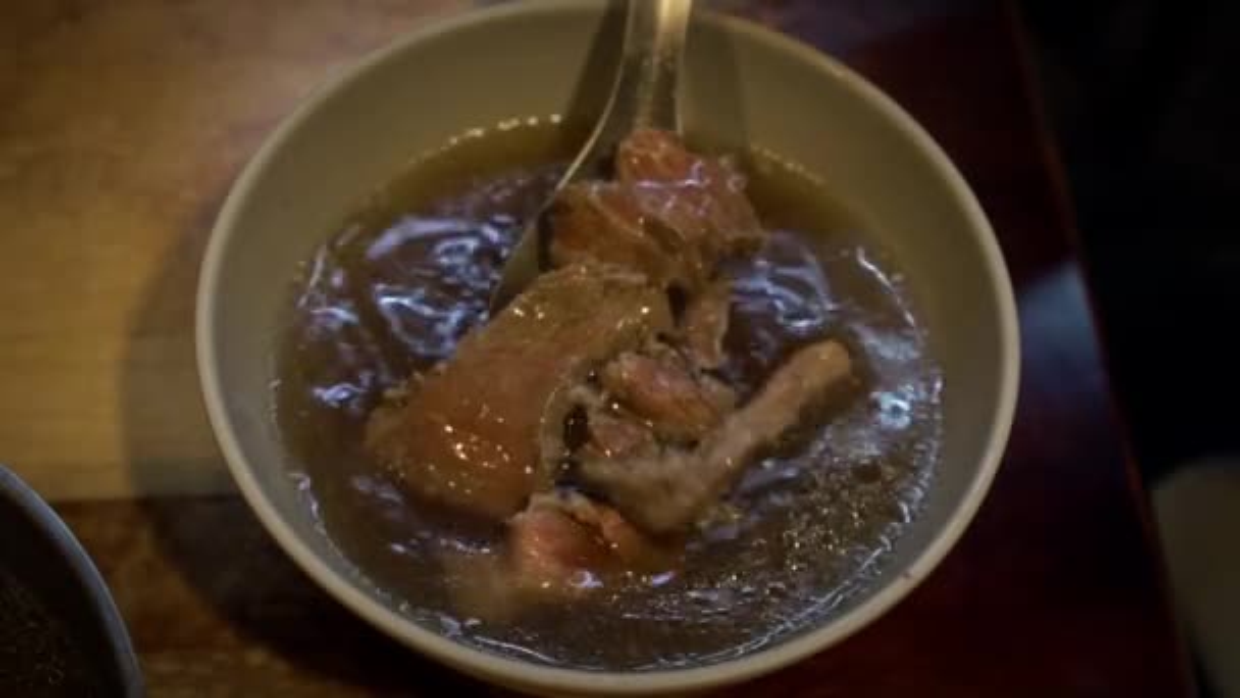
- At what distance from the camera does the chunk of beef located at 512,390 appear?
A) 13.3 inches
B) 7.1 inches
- A
